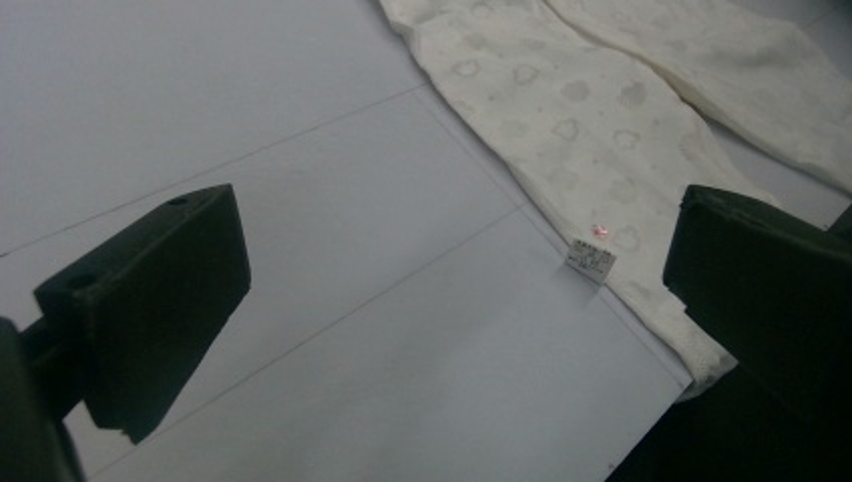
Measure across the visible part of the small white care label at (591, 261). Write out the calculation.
Physical span ~ 1.9 cm
Endpoints: (570, 251), (609, 271)
Apparent span = sqrt((609 - 570)**2 + (271 - 251)**2) = 44 px
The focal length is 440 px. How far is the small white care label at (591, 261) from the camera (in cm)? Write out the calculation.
Depth = focal length * physical span / apparent span = 440 * 1.9 / 44 = 19.0 cm
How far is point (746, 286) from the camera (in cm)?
7.1
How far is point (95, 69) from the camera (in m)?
0.22
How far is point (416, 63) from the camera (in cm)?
25.8
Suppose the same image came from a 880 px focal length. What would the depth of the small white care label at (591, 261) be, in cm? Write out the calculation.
Depth = focal length * physical span / apparent span = 880 * 1.9 / 44 = 38.0 cm
